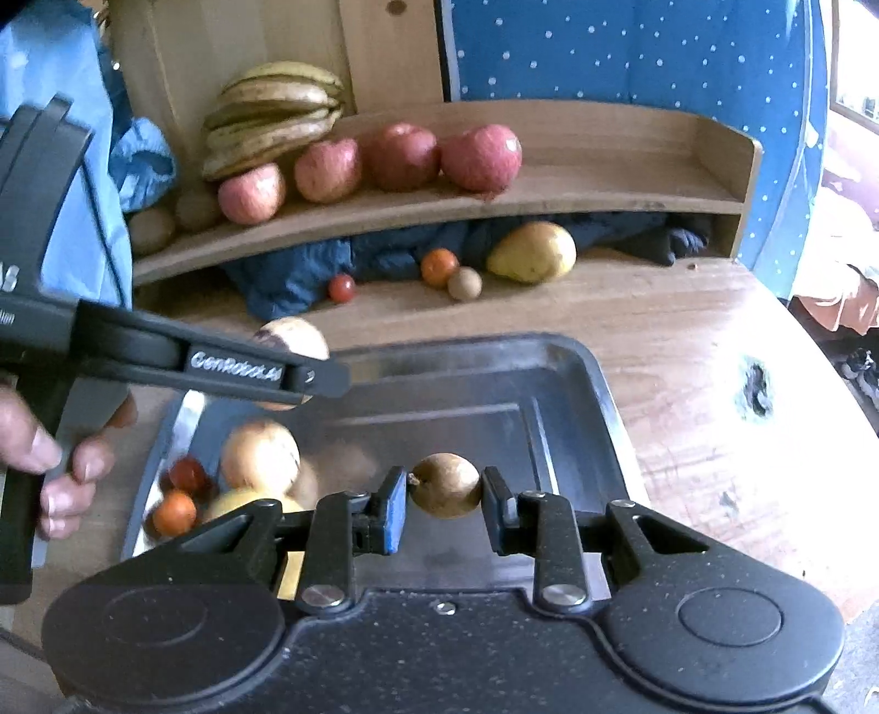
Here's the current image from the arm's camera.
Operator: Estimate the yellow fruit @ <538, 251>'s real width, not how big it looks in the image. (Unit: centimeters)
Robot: 7.0 cm
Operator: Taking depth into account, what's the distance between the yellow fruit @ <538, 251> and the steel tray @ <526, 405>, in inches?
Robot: 5.2 in
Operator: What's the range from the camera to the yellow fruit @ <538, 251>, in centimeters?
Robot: 31.2 cm
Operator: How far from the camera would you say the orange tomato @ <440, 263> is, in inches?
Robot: 13.3 in
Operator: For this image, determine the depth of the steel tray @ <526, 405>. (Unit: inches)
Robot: 10.1 in
